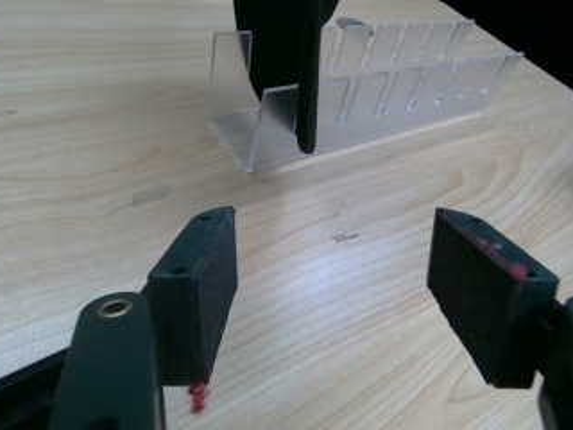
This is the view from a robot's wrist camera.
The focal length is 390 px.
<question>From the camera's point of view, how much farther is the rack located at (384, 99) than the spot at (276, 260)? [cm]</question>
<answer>6 centimetres</answer>
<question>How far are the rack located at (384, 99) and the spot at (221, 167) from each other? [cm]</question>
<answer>13 centimetres</answer>
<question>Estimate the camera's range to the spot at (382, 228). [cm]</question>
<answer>27 centimetres</answer>
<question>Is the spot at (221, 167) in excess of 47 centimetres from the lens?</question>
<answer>no</answer>
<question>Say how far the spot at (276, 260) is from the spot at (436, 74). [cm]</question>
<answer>20 centimetres</answer>
